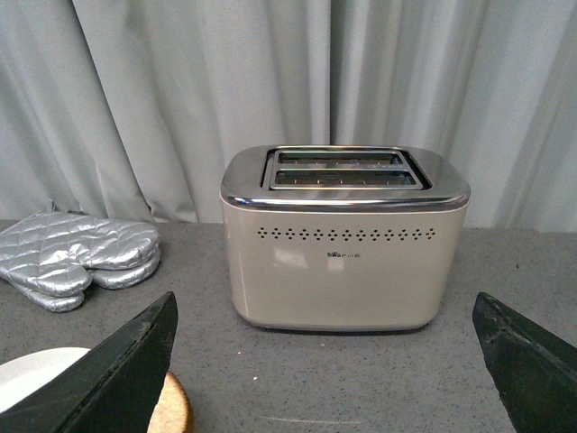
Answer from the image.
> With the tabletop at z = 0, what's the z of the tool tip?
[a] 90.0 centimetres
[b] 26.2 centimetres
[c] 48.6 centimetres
[b] 26.2 centimetres
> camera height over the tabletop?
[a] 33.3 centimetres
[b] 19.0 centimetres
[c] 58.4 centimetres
[a] 33.3 centimetres
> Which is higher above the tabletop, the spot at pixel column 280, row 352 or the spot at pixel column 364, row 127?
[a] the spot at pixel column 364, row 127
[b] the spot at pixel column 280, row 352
[a] the spot at pixel column 364, row 127
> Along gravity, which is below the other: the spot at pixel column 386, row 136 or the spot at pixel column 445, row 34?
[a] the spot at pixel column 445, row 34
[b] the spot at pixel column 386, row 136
[b] the spot at pixel column 386, row 136
